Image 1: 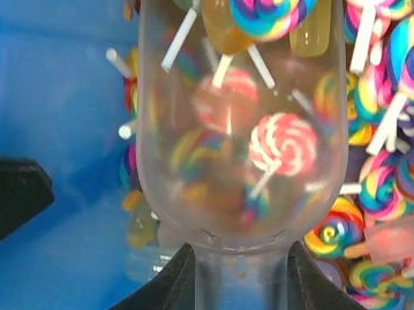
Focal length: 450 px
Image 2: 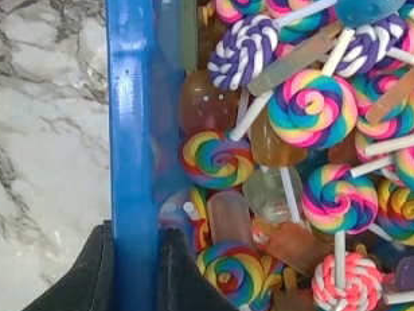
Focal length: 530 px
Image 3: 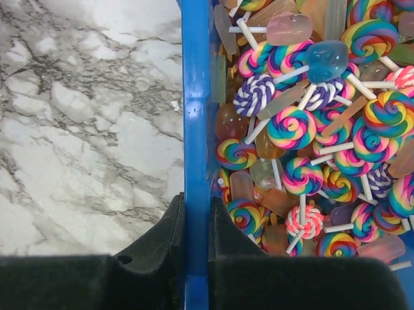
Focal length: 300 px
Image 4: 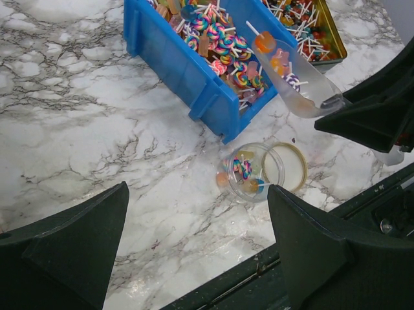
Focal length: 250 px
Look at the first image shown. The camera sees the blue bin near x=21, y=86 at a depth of 11 cm.
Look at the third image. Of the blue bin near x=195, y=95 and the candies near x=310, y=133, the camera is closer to the blue bin.
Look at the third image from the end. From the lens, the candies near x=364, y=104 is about 17 cm away.
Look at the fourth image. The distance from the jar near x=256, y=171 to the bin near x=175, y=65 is 20 cm.
